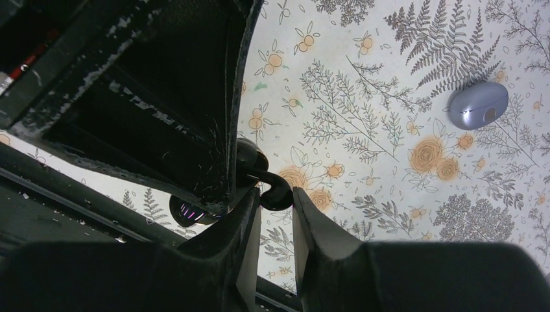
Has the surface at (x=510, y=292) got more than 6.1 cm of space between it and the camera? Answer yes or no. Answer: no
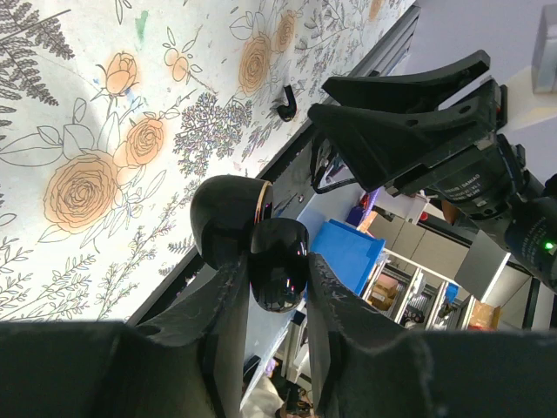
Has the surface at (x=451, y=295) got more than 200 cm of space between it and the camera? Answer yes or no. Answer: yes
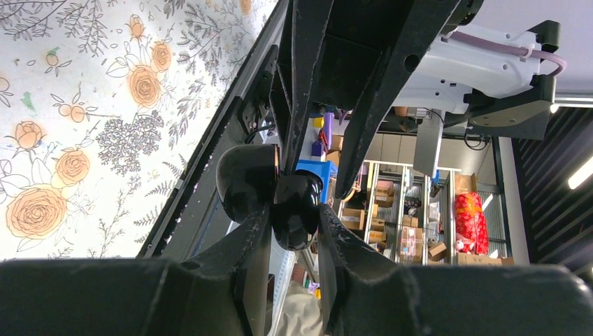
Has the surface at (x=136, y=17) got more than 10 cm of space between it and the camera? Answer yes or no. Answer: yes
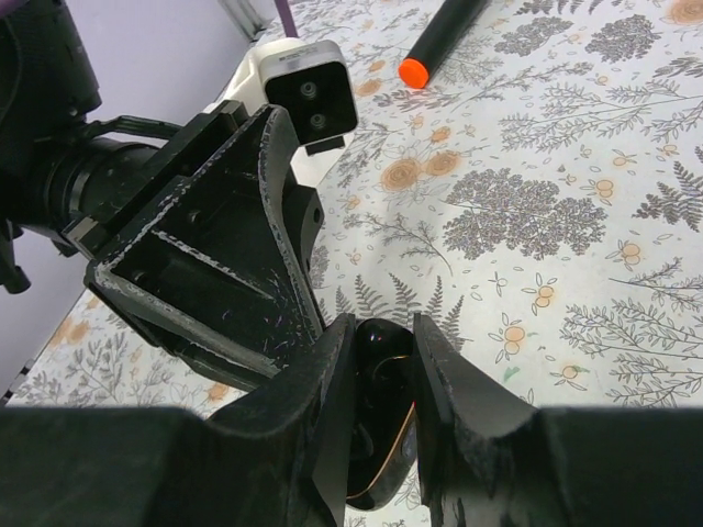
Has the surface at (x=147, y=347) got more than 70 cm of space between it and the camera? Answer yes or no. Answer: no
